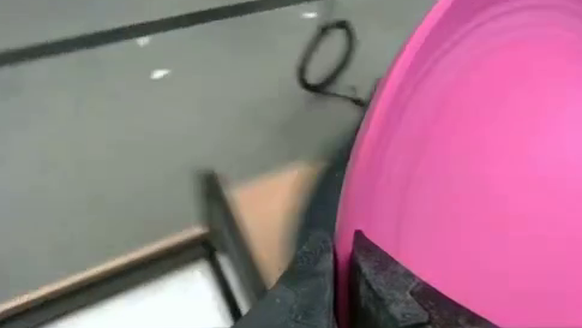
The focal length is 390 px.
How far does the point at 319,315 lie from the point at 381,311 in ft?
0.036

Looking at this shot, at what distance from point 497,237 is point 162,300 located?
0.291m

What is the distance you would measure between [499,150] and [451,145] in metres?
0.023

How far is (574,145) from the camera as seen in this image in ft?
0.492

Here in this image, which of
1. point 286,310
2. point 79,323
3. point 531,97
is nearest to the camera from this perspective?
point 286,310

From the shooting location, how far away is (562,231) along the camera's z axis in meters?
0.150

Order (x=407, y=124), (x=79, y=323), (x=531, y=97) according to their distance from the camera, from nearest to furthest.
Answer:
(x=407, y=124)
(x=531, y=97)
(x=79, y=323)

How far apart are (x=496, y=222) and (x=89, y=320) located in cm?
32.7

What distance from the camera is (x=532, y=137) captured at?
0.472 feet

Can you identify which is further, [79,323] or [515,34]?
[79,323]

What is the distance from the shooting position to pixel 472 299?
5.40 inches

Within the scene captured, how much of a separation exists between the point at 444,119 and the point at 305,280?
0.272ft

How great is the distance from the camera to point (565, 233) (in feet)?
0.495

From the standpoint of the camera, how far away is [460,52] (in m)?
0.125

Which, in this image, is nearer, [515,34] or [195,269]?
[515,34]

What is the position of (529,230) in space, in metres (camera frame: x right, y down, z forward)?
(0.092, 0.025, 0.146)

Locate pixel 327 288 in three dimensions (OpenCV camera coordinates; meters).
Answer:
(0.007, 0.023, 0.069)

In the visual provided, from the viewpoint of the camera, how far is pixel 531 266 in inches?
5.76

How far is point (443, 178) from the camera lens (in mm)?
131

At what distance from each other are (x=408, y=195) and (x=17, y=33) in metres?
1.555

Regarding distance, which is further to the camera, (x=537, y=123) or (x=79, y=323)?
(x=79, y=323)

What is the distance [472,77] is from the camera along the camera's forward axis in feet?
0.429

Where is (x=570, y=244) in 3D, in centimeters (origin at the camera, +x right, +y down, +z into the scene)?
(11.3, 3.3, 15.2)
